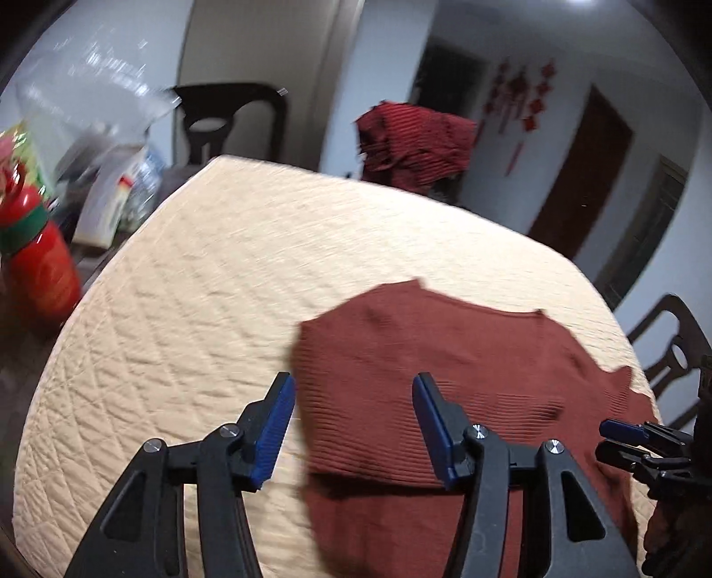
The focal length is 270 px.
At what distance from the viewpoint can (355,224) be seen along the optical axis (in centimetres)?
35.5

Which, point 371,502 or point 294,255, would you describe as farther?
point 294,255

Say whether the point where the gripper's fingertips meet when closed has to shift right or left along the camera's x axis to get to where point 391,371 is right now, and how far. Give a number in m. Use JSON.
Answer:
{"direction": "right", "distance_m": 0.029}

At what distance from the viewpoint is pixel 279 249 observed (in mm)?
278

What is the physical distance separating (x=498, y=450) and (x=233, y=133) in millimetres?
739

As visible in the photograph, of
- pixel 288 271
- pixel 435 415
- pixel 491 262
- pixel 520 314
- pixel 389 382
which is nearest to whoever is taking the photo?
pixel 435 415

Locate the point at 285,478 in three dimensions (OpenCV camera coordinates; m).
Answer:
(-0.037, 0.098, 0.130)

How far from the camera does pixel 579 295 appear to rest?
0.416 meters

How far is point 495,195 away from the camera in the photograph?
7.601 feet

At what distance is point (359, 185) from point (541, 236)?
243.2cm

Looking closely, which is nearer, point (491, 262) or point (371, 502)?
point (371, 502)

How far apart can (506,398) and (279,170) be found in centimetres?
49.4

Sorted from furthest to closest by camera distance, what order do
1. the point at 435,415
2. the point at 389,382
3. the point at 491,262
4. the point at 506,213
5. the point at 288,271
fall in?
the point at 506,213 → the point at 491,262 → the point at 288,271 → the point at 389,382 → the point at 435,415

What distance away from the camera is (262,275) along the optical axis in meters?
0.244

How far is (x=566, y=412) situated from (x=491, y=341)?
11.4 centimetres

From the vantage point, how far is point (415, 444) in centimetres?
14.7

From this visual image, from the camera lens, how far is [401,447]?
0.146 meters

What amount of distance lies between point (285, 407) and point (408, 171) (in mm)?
1031

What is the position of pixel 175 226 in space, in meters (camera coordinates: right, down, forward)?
(-0.208, -0.094, 0.267)

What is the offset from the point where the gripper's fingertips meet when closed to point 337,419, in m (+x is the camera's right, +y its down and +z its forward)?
(-0.007, 0.030, 0.017)

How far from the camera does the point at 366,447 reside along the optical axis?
0.458 feet

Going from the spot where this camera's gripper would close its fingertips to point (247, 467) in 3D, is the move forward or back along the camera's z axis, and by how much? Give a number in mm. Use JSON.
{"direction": "back", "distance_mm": 65}

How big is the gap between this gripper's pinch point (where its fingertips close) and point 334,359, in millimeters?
57

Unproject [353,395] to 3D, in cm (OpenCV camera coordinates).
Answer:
(0.1, 5.7, 16.7)

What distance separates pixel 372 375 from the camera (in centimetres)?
18.4

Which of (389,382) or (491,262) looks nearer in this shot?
(389,382)

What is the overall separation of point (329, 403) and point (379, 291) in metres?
0.118
